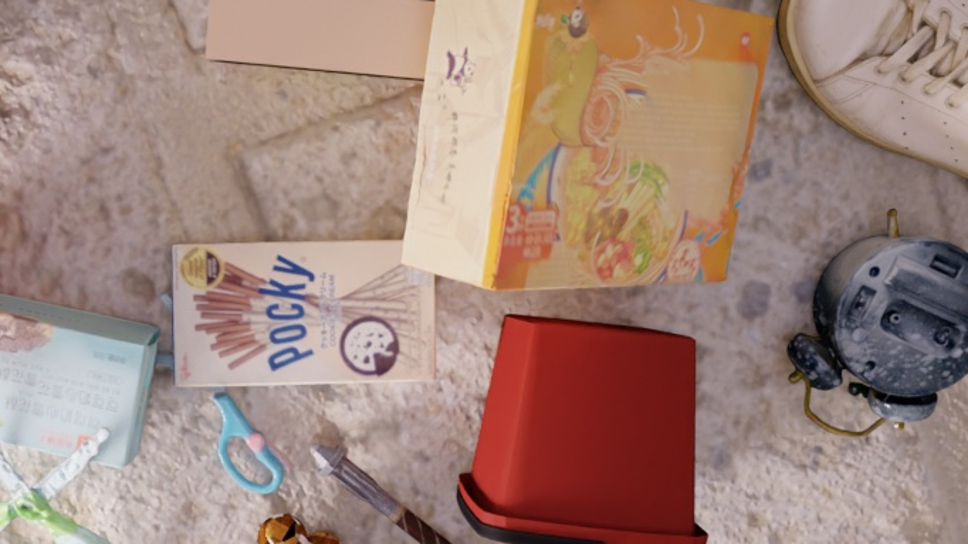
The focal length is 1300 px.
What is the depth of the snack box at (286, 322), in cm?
74.3
